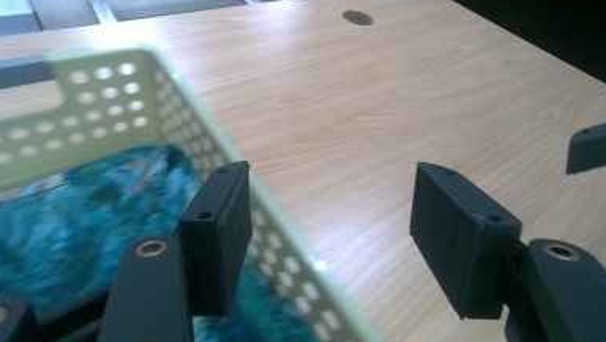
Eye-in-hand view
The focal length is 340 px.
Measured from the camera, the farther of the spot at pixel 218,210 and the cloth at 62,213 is the cloth at 62,213.
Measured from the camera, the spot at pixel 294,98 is 0.363 meters away.
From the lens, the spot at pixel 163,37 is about 0.401 meters away.
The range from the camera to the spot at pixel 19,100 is 0.297 meters.
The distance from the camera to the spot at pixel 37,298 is 0.179 meters.
